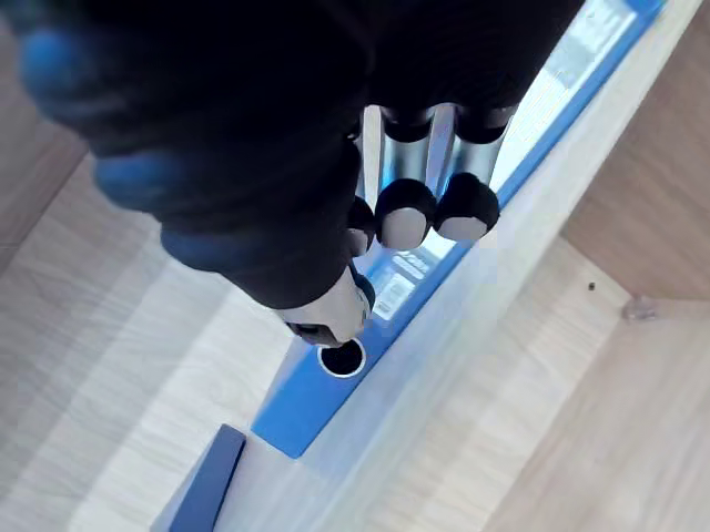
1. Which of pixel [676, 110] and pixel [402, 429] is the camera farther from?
pixel [676, 110]
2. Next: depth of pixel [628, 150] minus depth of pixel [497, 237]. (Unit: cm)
12.1
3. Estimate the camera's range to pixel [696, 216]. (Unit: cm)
29.9
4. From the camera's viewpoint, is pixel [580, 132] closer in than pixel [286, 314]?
no
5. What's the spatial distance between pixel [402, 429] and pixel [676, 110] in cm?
30.2
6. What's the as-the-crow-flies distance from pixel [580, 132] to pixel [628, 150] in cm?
18.8
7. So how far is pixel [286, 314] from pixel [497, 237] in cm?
13.1
